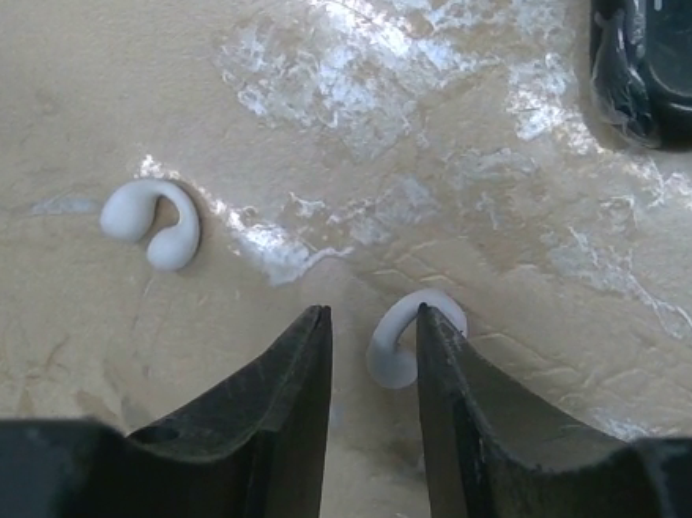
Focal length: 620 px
I'd like the distance from the camera to the point at <539, 74>.
~15.3 centimetres
The point at <528, 205> is how far from the camera?
~15.7 centimetres
Need the closer of the point at <240, 427> and the point at <620, 54> to the camera.
the point at <240, 427>
Depth to the point at <66, 331>, please.
~19.6 centimetres
